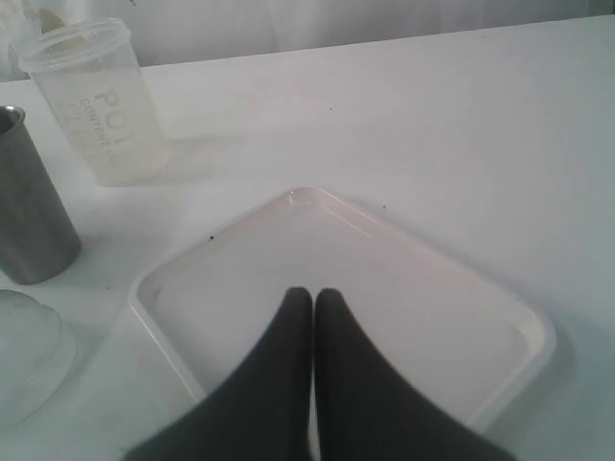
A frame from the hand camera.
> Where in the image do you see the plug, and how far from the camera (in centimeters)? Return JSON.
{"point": null, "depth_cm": null}
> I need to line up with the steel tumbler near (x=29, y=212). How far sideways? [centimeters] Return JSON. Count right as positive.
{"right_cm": -20.5}
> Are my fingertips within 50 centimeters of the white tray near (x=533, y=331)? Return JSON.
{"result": true}
